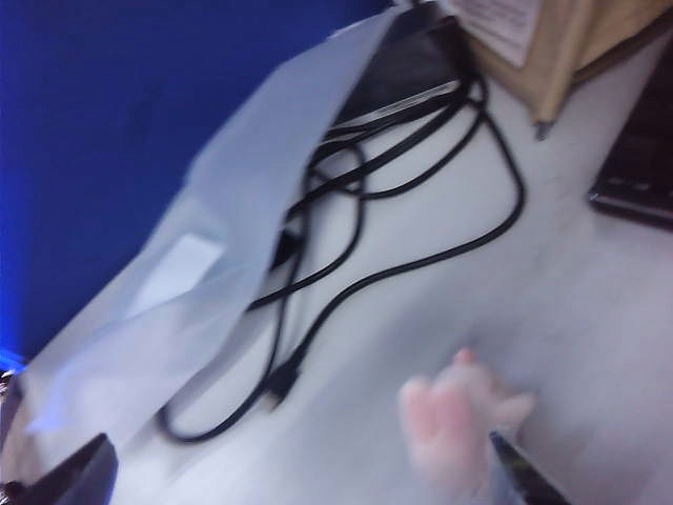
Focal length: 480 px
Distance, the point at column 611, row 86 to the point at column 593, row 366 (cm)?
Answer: Approx. 16 cm.
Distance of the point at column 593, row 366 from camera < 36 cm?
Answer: Yes.
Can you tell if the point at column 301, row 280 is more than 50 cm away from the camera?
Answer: No.
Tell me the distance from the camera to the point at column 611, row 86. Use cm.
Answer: Approx. 26 cm.
